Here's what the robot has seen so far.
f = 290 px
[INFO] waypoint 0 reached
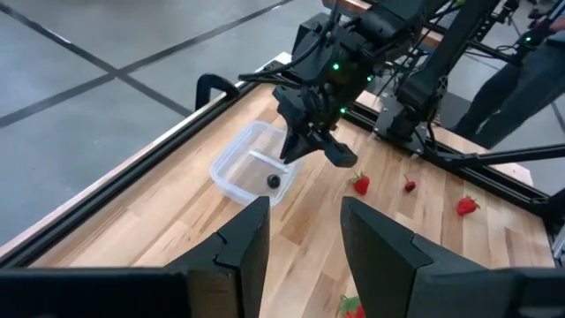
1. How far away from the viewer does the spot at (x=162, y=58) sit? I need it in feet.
7.7 feet
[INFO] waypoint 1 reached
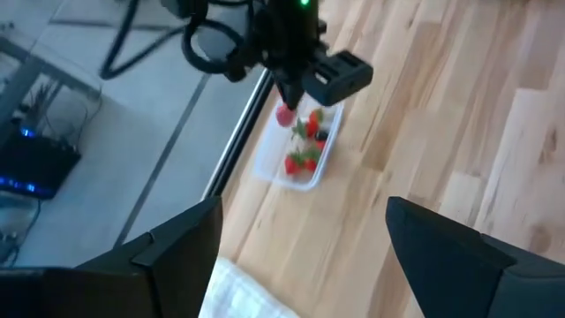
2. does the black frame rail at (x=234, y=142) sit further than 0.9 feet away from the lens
Yes
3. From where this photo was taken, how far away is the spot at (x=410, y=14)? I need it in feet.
1.8 feet
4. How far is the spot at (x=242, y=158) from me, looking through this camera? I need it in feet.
1.9 feet
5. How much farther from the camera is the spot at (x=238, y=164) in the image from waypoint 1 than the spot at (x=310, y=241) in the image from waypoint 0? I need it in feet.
0.4 feet
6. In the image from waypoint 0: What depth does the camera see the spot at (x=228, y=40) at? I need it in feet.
9.4 feet
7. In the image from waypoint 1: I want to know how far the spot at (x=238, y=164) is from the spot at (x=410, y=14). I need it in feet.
1.4 feet
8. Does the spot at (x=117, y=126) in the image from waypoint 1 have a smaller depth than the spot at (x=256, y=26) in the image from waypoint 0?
Yes
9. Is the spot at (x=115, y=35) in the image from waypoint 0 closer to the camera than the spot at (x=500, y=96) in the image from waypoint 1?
No
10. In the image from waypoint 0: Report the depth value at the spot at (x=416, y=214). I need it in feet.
1.8 feet
